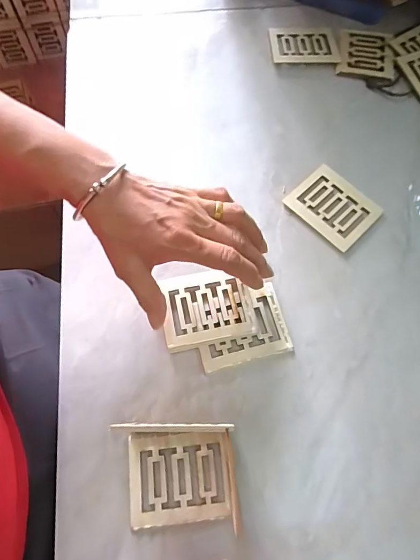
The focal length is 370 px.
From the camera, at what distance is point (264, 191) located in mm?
383

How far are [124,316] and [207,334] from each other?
77mm

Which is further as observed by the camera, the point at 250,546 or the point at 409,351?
the point at 409,351

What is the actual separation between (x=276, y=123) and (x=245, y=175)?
82 mm

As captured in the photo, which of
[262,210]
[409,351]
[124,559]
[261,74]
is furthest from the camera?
[261,74]

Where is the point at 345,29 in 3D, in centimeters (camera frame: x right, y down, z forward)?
(17.0, -31.4, 46.8)

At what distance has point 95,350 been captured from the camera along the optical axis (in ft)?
1.07

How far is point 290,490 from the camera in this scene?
11.40 inches

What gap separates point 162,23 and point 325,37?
0.679ft

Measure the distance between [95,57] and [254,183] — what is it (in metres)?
0.27

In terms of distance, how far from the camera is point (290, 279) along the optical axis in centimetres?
35.6

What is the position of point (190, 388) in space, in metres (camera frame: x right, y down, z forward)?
(-0.017, 0.092, 0.318)

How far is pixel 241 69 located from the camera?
0.44m

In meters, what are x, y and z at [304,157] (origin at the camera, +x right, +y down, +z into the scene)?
(0.101, -0.132, 0.401)

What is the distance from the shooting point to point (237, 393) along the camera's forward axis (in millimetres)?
318

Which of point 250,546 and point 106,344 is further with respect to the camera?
point 106,344

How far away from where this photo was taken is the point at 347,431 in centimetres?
30.4

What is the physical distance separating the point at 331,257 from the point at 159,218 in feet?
0.59

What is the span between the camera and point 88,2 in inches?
18.91

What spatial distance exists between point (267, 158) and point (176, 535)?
1.159 feet

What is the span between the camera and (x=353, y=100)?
426 millimetres

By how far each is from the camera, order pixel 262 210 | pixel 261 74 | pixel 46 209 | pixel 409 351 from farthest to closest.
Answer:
pixel 46 209, pixel 261 74, pixel 262 210, pixel 409 351

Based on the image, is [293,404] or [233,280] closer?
[293,404]
